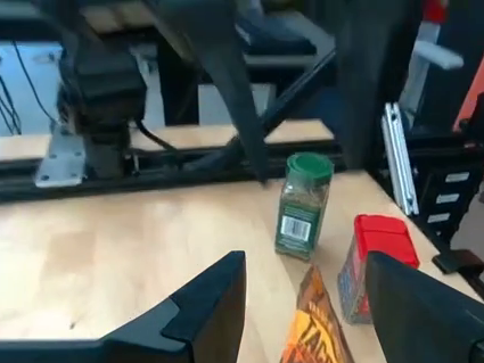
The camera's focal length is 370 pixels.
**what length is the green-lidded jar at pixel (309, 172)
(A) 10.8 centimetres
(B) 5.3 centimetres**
(A) 10.8 centimetres

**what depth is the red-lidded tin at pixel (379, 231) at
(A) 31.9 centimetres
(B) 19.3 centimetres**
(A) 31.9 centimetres

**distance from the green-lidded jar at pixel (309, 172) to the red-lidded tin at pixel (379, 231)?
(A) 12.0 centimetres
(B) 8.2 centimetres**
(B) 8.2 centimetres

